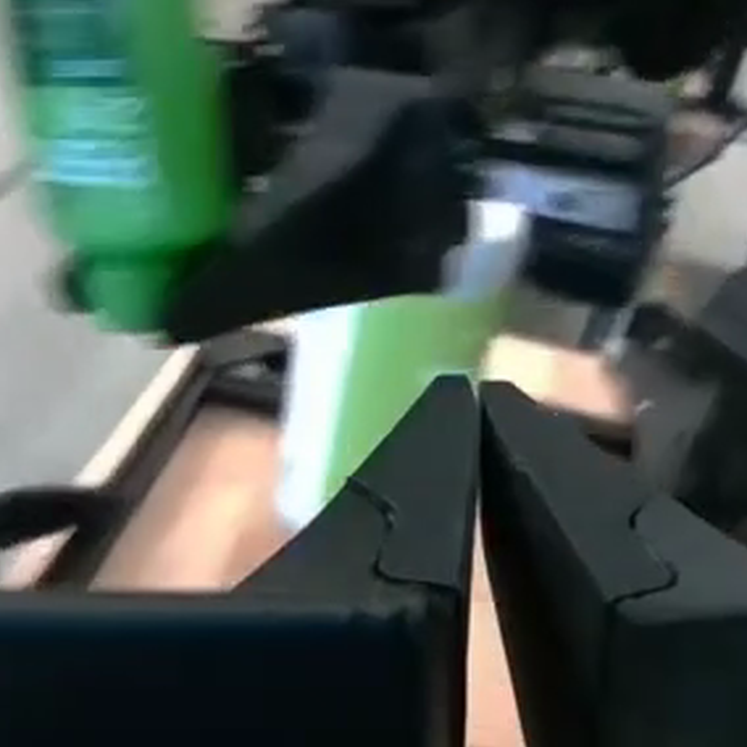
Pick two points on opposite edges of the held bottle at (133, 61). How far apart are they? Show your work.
Physical size ≈ 3.5 cm
Edges: (17, 79), (209, 50)
Apparent size = √((209 - 17)² + (79 - 50)²) = 194 px
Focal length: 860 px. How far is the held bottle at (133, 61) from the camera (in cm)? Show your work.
Distance from the camera = focal length × physical size / apparent size = 860 × 3.5 / 194 = 15.5 cm
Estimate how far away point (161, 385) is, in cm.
59.1
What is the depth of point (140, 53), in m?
0.154
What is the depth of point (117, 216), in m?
0.166
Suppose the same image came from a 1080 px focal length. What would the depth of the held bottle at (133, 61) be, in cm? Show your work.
Distance from the camera = focal length × physical size / apparent size = 1080 × 3.5 / 194 = 19.5 cm
